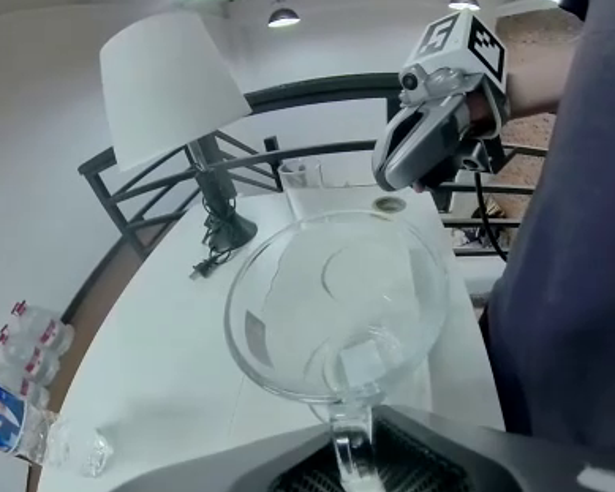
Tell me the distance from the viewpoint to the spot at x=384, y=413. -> 3.2 inches
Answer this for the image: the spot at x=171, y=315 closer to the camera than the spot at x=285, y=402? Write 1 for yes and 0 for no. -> 0
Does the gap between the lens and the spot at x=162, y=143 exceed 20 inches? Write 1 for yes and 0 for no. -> 0
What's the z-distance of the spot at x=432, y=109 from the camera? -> 7.5 inches
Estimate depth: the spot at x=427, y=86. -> 7.8 inches
